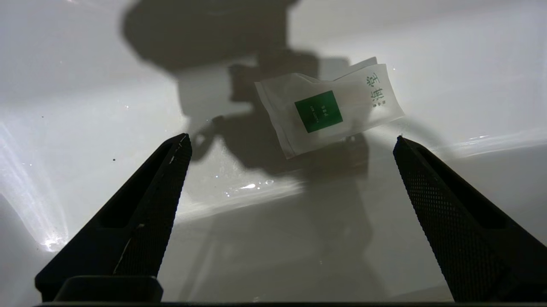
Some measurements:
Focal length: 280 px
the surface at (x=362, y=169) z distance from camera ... 23.8 cm.
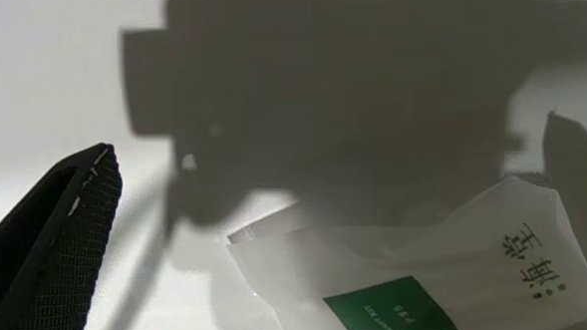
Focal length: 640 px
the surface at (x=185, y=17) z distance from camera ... 17.9 cm.
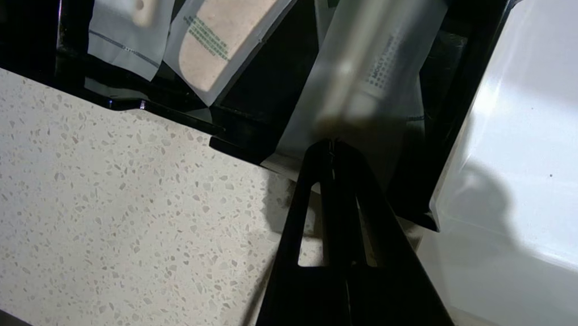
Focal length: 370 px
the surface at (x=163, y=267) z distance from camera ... 23.5 cm.
